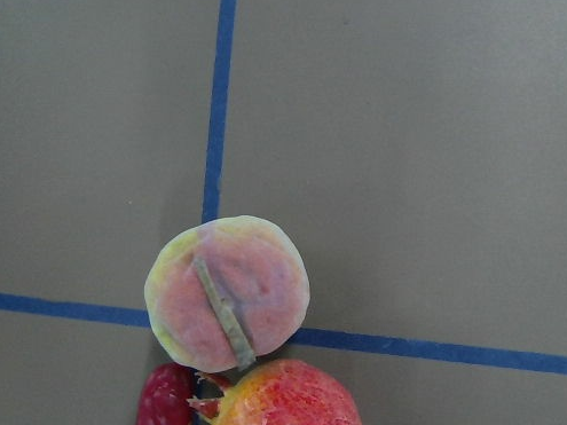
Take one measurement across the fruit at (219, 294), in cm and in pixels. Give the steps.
Physical span ≈ 7.8 cm
Edge pixels: (151, 322), (301, 261)
Span in pixels = √((301 - 151)² + (322 - 261)²) = 162 px
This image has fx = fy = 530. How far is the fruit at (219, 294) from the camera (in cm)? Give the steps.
Distance from the camera = focal length × physical span / span in pixels = 530 × 7.8 / 162 = 25.5 cm
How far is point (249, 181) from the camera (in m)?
0.317
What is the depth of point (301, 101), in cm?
31.8
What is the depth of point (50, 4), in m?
0.341
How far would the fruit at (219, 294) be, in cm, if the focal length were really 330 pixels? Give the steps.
Distance from the camera = focal length × physical span / span in pixels = 330 × 7.8 / 162 = 15.9 cm
